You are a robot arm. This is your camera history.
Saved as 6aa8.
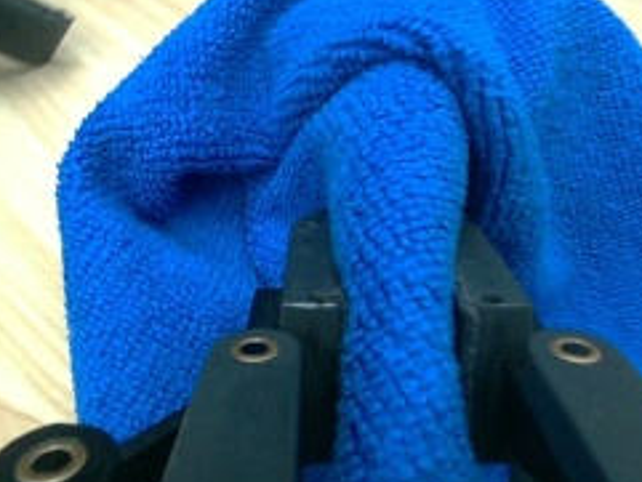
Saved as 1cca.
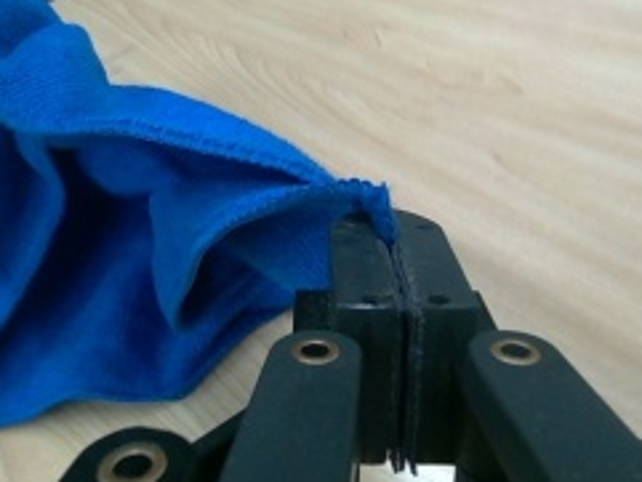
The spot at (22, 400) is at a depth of 23.5 cm.
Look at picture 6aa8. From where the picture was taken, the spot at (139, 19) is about 23.8 cm away.
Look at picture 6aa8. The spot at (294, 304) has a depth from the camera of 7.6 cm.
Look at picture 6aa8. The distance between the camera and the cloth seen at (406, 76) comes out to 9.7 cm.
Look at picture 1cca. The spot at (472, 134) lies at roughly 29.1 cm from the camera.
